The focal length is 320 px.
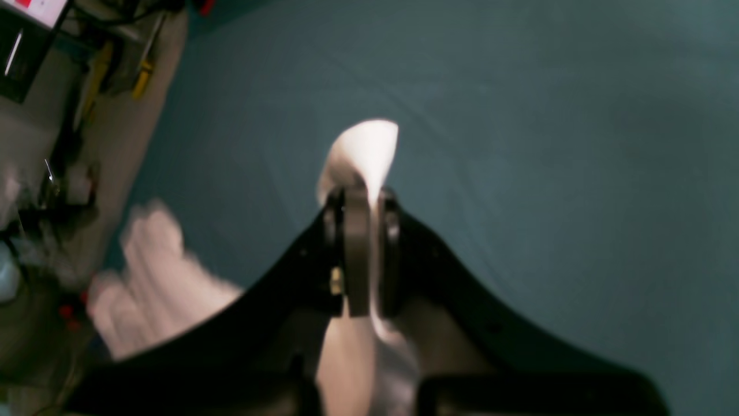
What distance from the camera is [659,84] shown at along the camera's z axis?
0.472ft

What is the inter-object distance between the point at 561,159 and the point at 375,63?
6.18 inches

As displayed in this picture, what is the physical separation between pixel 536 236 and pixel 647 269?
4.6 cm

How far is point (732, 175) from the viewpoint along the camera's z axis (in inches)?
4.91

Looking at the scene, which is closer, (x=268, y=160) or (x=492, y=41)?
(x=492, y=41)

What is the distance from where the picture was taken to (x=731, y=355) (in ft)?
0.386

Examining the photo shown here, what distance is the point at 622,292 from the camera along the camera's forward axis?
140mm

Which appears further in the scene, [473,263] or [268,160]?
[268,160]

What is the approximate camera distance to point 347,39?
27.5 cm

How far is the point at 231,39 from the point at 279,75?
14.4 cm

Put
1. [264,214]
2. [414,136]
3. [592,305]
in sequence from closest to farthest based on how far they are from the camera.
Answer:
[592,305] → [414,136] → [264,214]

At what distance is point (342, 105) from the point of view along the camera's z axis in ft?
0.865

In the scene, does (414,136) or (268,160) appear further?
(268,160)

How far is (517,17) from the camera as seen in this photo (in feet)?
0.631

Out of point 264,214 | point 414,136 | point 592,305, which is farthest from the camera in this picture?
point 264,214

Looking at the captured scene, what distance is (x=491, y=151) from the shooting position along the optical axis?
184 mm

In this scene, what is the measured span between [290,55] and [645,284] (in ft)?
1.088

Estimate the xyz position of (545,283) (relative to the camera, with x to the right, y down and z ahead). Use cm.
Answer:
(8.8, 3.8, 15.8)

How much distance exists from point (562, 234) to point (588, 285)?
2.5cm

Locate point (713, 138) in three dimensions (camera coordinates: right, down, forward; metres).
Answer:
(0.144, -0.029, 0.130)

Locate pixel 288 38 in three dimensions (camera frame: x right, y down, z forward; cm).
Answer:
(-8.5, -17.7, 32.9)

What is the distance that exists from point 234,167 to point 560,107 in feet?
1.048

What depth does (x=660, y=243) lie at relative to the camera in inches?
5.28
